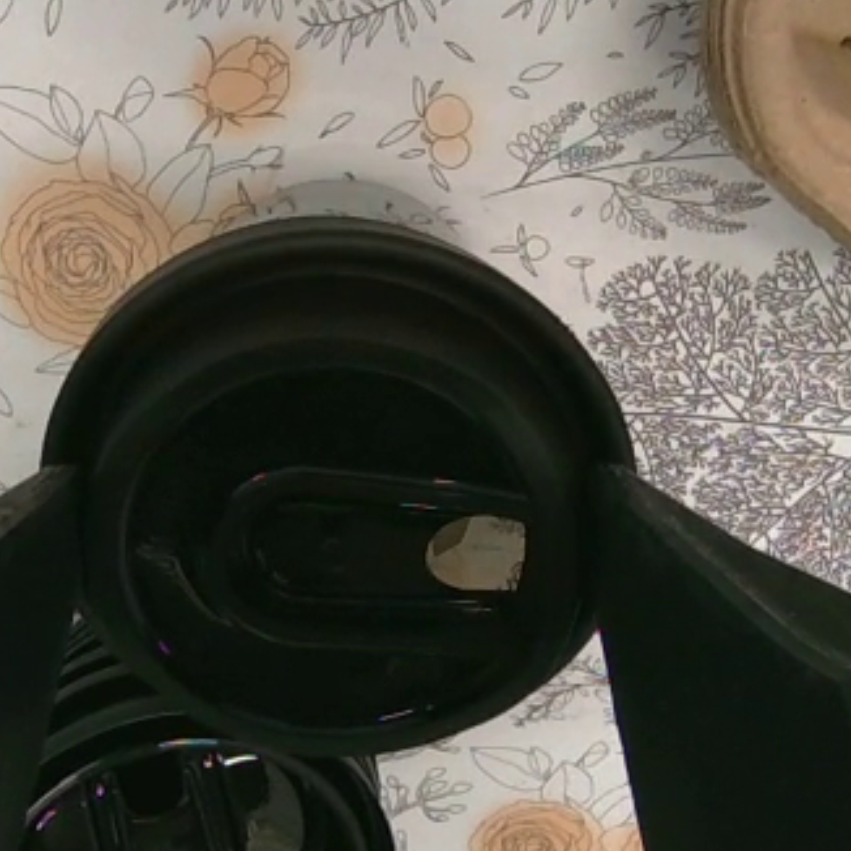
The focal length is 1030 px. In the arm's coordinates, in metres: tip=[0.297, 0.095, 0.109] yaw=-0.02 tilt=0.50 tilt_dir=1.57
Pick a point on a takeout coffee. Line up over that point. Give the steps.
Takeout coffee: at (338, 481)
Spot straight below the gripper: (333, 493)
Error right in the picture ≈ 0.001 m
Error up in the picture ≈ 0.003 m
Picture right, in the arm's axes = (cos(yaw), sin(yaw)) = (cos(-0.02), sin(-0.02)) = (1.000, -0.020)
Picture up, in the arm's axes = (-sin(yaw), cos(yaw)) = (0.020, 1.000)
Move = error right × picture right + error up × picture up = 0.001 × (1.000, -0.020) + 0.003 × (0.020, 1.000) = (0.001, 0.003) m
Goal = tip + move = (0.297, 0.095) + (0.001, 0.003) = (0.298, 0.098) m
Distance to move = √(0.001² + 0.003²) = 0.003 m
Lined up already (within 0.02 m)? 0.003 < 0.02, so yes
